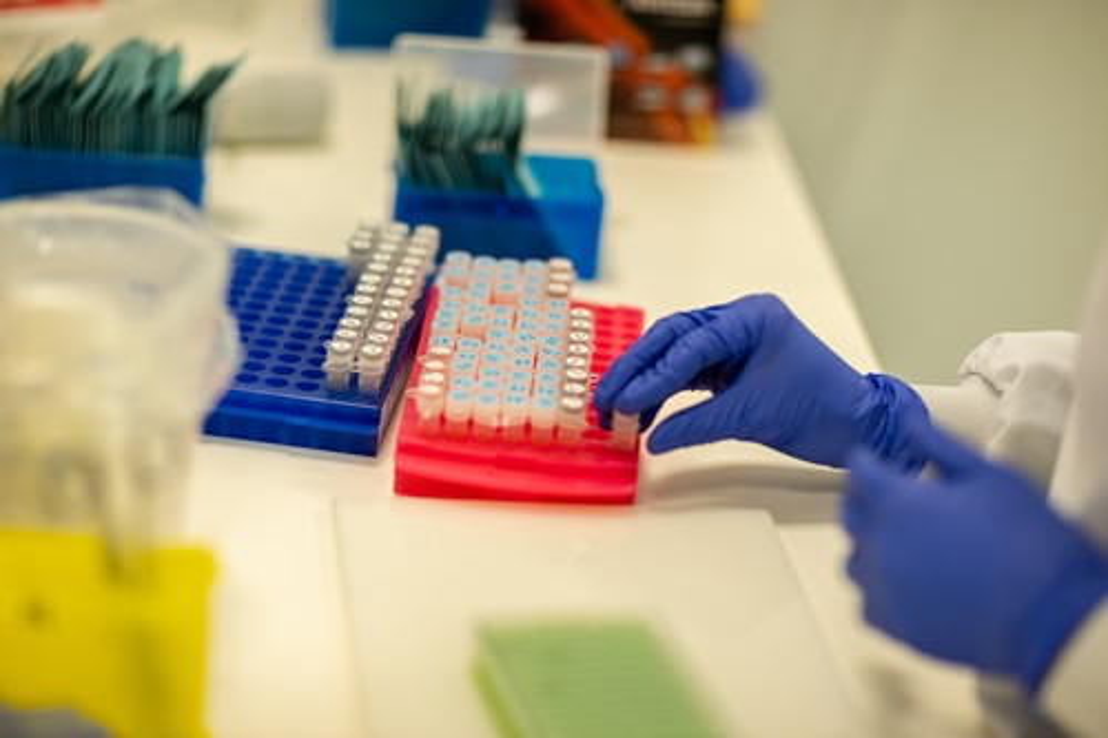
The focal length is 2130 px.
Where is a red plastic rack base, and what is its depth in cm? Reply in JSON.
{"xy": [524, 457], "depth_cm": 101.5}
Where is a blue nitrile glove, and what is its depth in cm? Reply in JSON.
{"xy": [758, 384], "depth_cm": 104.2}
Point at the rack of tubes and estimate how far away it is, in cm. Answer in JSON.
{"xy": [515, 388], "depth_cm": 103.0}
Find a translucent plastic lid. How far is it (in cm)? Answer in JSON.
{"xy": [526, 67], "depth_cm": 134.6}
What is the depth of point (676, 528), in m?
1.000
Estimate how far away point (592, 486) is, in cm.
101.5
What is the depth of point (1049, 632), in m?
0.856
